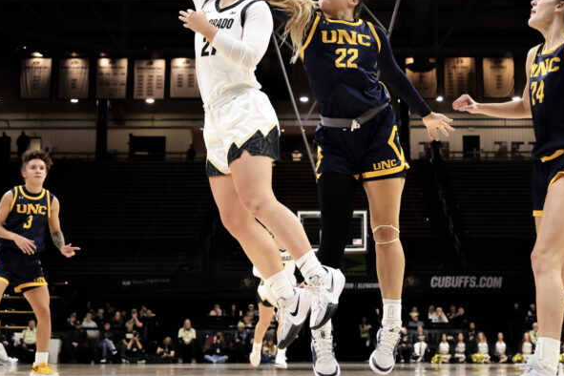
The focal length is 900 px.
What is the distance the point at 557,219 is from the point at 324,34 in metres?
1.70

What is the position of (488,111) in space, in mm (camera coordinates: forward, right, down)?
(4999, 1145, -428)

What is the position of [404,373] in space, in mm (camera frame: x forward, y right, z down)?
(8961, 1189, 1798)

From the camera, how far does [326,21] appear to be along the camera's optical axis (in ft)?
16.9

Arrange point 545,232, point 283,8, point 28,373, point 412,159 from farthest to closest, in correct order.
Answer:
point 412,159
point 28,373
point 283,8
point 545,232

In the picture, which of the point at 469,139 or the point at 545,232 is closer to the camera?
the point at 545,232

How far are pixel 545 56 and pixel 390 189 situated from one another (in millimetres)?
1158

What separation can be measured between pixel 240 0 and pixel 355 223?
16927 mm

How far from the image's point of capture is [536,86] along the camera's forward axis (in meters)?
4.59

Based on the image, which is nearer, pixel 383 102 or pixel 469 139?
pixel 383 102

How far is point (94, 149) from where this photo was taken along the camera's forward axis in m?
33.8

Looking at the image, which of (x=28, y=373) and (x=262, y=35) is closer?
(x=262, y=35)

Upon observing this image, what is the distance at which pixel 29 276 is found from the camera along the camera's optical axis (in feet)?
26.2

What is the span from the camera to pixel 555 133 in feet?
14.6

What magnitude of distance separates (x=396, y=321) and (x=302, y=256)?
43.1 inches

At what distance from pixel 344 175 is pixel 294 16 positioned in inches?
36.9

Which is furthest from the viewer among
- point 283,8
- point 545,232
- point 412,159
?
point 412,159

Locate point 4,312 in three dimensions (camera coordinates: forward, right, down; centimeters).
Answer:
(2086, -634, 283)

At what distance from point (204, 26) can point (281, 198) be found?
2358 centimetres

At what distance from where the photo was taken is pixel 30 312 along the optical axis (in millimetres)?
21418

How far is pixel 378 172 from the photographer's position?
5136 mm

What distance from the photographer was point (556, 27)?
15.0 ft

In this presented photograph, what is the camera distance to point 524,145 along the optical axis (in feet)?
108
